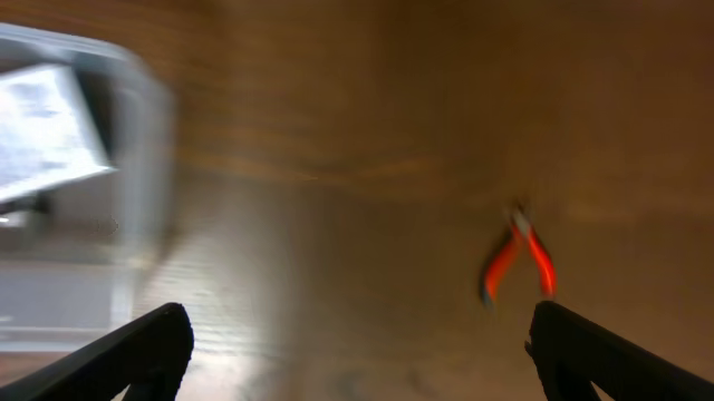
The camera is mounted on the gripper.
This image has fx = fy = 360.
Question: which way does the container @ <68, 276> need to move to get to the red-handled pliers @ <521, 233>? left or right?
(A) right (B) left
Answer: A

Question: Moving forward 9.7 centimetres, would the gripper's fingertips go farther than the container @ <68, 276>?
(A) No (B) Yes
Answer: A

